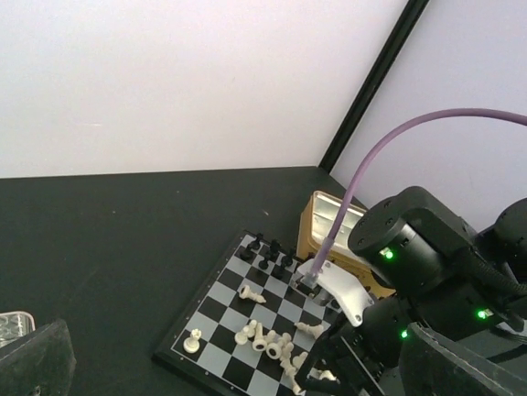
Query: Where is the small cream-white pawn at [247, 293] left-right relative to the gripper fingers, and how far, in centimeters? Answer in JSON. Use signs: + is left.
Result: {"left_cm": -1.0}
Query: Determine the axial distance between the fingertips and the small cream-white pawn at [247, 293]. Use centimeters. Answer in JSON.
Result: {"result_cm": 32.2}
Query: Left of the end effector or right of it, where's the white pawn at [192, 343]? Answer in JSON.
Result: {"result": "left"}
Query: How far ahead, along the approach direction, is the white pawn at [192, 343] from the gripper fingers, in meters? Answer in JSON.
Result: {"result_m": 0.232}
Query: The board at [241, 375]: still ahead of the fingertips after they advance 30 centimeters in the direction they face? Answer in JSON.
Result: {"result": false}
